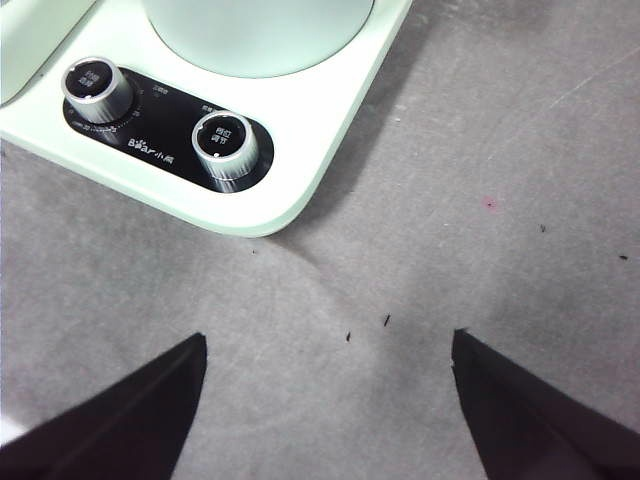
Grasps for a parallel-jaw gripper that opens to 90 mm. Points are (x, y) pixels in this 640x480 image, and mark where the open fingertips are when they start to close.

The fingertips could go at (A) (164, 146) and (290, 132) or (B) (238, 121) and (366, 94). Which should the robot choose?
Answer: A

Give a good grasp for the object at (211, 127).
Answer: [[182, 168], [273, 135]]

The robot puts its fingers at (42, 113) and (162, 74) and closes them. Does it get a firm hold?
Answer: Yes

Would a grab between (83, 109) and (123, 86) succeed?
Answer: No

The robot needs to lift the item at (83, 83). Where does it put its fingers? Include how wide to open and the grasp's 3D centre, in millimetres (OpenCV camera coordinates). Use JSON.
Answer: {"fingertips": [[60, 122], [144, 74]], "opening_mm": 55, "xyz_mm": [-133, -83, 269]}

